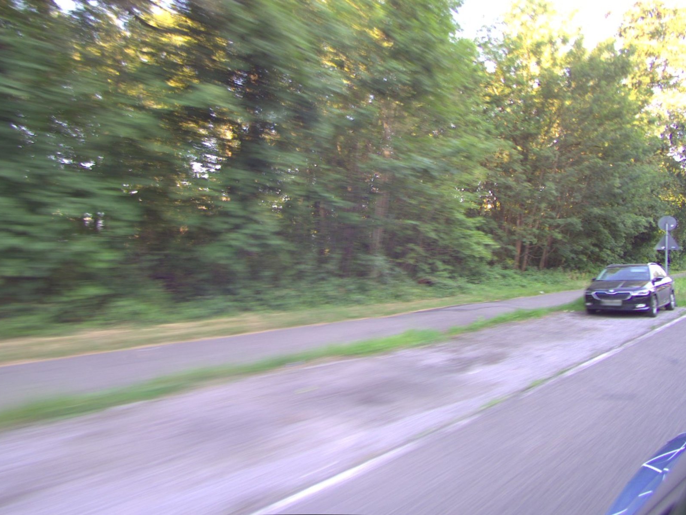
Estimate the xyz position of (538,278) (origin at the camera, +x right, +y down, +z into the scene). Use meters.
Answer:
(9.75, 0.99, 22.08)

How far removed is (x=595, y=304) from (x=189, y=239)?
11.7 m

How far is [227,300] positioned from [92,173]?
3792 mm

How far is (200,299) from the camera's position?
980 cm

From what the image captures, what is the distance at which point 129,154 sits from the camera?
852cm

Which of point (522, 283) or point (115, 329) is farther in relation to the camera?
point (522, 283)

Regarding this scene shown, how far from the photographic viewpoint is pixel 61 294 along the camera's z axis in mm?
7431

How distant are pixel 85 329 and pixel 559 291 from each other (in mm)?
17848

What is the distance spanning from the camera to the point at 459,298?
47.1ft

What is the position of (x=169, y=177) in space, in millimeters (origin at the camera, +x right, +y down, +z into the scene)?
(-3505, -1551, 8382)

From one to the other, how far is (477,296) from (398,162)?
6.43 m

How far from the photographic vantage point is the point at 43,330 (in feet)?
22.7

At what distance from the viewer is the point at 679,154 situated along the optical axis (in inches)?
1475

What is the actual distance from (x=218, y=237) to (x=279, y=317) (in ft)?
7.59

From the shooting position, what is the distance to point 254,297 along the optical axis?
1137 cm

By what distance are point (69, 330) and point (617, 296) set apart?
1332cm

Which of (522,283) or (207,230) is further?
(522,283)

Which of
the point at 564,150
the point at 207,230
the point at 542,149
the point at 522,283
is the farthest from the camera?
the point at 564,150

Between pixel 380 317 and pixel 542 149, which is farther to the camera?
pixel 542 149

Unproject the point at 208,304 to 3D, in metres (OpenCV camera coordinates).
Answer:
(-2.99, 1.00, 9.27)

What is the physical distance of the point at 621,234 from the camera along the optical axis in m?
31.3

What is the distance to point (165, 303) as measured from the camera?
30.8 feet

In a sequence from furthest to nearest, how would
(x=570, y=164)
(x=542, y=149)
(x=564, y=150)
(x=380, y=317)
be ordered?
(x=564, y=150), (x=570, y=164), (x=542, y=149), (x=380, y=317)
